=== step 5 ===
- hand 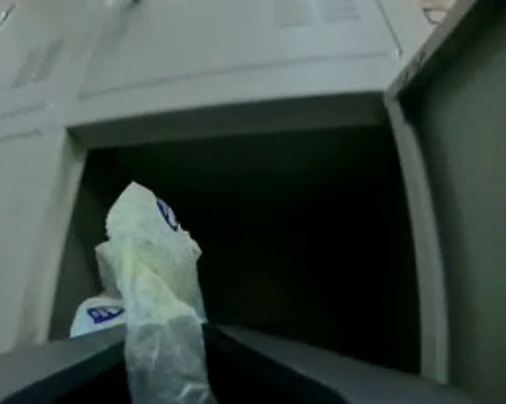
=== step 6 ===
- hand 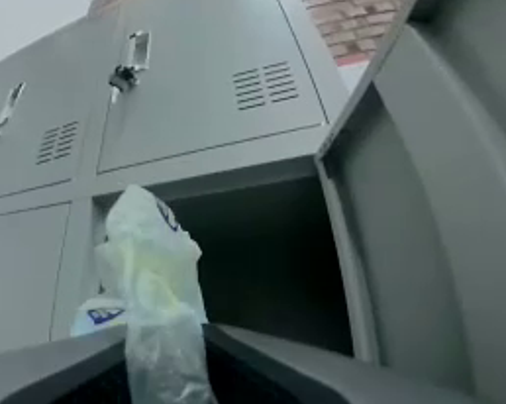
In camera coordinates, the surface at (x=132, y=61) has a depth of 15.1 inches.
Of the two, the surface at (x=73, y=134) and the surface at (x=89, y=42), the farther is the surface at (x=89, y=42).
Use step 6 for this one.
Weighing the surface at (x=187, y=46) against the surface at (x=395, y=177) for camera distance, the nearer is the surface at (x=395, y=177).
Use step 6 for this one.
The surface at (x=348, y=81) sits 31.3 inches from the camera.
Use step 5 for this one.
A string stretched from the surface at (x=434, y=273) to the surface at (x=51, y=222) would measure 9.5 inches.
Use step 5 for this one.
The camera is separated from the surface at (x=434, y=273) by 5.5 inches.
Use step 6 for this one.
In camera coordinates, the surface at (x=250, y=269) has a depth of 17.0 inches.
